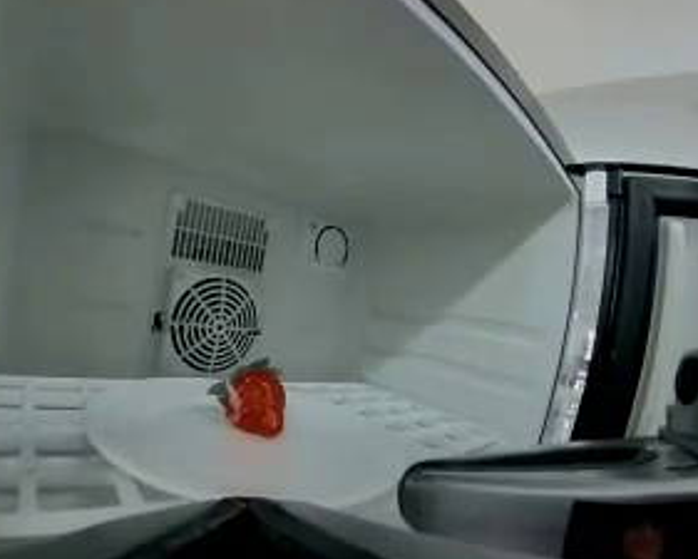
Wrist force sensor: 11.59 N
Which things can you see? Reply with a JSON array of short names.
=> ["strawberry", "white plate", "white slotted shelf", "round fan grille", "rectangular vent grille", "gripper"]
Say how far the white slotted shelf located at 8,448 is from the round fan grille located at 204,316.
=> 18.2 cm.
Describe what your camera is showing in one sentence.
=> A red strawberry with green leaves sits on a white plate on a slotted shelf inside a white, fridge-like compartment with vents on its back wall.
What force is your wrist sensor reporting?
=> 11.59 N
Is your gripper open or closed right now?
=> It looks open, with its dark jaws apart.
